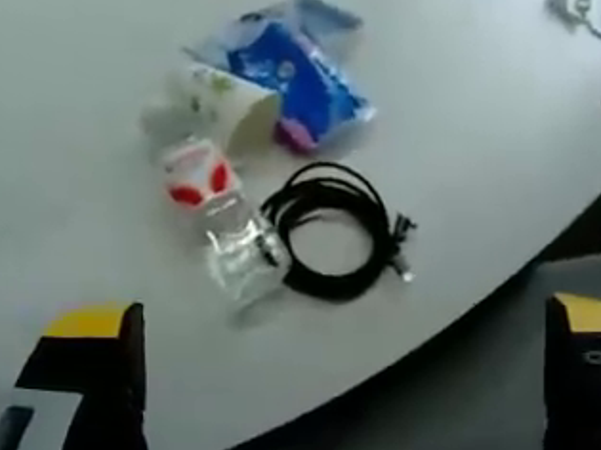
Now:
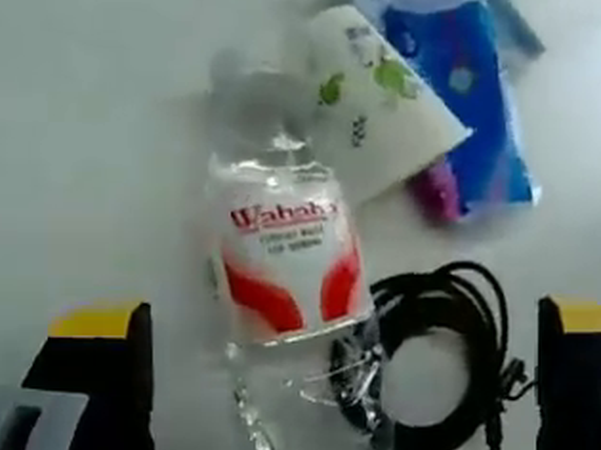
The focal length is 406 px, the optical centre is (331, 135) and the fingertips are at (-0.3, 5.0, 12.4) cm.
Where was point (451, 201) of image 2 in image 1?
[303, 137]
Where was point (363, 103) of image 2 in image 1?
[211, 104]
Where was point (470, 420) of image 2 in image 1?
[379, 263]
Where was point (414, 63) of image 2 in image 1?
[249, 73]
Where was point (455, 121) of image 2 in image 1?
[261, 90]
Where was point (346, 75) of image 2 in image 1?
[199, 95]
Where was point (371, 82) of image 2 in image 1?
[211, 93]
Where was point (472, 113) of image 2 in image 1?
[299, 84]
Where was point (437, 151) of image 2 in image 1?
[247, 108]
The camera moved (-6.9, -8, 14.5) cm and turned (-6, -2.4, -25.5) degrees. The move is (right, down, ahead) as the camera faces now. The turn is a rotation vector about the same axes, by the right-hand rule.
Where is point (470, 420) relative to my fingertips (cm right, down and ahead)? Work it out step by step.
Match in image 1: (379, 263)
Lens distortion: too large to triangulate
Estimated depth: about 17.8 cm
Right of the camera: about 7.8 cm
Down from the camera: about 16.2 cm
From the fingertips = (right, down, depth) - fingertips = (7.8, 16.2, 17.8) - (-0.3, 5.0, 12.4) = (8.1, 11.2, 5.4) cm
Between the fingers? no
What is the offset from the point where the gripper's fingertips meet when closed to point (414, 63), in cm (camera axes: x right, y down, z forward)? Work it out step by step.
Match in image 1: (249, 73)
Lens distortion: small
Without the rotation = (249, 73) rotated by (6, 2.4, 25.5) degrees = (309, 4)
Disparity in x = 309 - 414 = -105 px
Pixels from centre = 309 - 331 = -22 px
Depth = (focal length * move right - pixels from centre * move ahead) / disparity = (406 * (-6.9) - (-22) * 14.5) / (-105) = (-2801.4 - (-319)) / (-105) = -2482.4 / (-105) = 23.6 cm
Right of the camera: about 5.0 cm
Down from the camera: about -4.2 cm
From the fingertips = (right, down, depth) - fingertips = (5.0, -4.2, 23.6) - (-0.3, 5.0, 12.4) = (5.3, -9.2, 11.2) cm
Between the fingers? no
